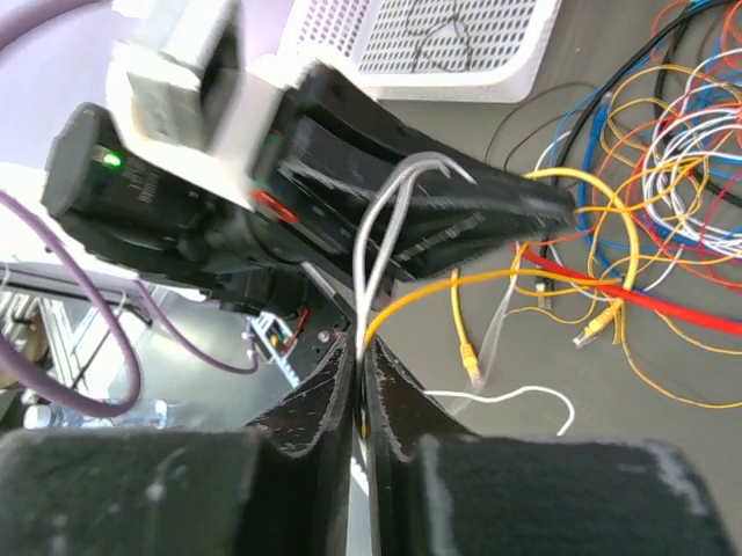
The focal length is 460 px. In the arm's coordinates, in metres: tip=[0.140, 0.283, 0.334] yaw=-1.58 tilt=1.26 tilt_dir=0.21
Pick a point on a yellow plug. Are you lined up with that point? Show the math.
Yellow plug: at (606, 317)
Spot straight below the gripper: (566, 400)
Error right in the image ≈ 0.045 m
Error up in the image ≈ 0.066 m
Image right, in the arm's axes = (cos(yaw), sin(yaw)) = (cos(-1.58), sin(-1.58)) = (-0.009, -1.000)
Image up, in the arm's axes = (-sin(yaw), cos(yaw)) = (1.000, -0.009)
Move = error right × image right + error up × image up = 0.045 × (-0.009, -1.000) + 0.066 × (1.000, -0.009) = (0.066, -0.046) m
New position = tip + move = (0.140, 0.283) + (0.066, -0.046) = (0.206, 0.237) m
Distance to move = √(0.066² + (-0.046)²) = 0.080 m
Lined up (within 0.02 m)? 0.080 ≥ 0.02, so no
